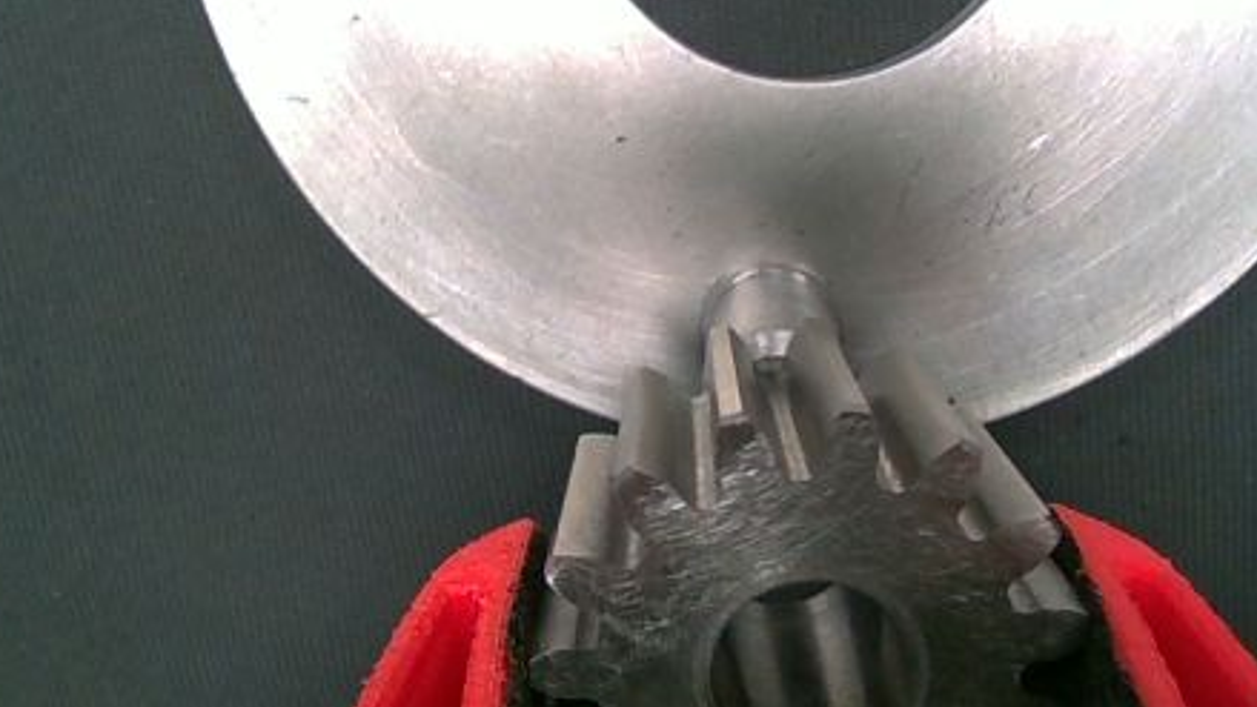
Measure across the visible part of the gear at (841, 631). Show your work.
Physical size ≈ 3.6 cm
Edge pixels: (558, 544), (1017, 685)
Apparent size = √((1017 - 558)² + (685 - 544)²) = 480 px
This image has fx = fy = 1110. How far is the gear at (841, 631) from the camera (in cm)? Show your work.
Distance = focal length · physical size / apparent size = 1110 · 3.6 / 480 = 8.3 cm
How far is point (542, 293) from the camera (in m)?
0.128
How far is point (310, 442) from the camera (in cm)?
14.0
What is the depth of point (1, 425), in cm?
14.1
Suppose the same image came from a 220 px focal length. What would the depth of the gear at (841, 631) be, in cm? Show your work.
Distance = focal length · physical size / apparent size = 220 · 3.6 / 480 = 1.6 cm
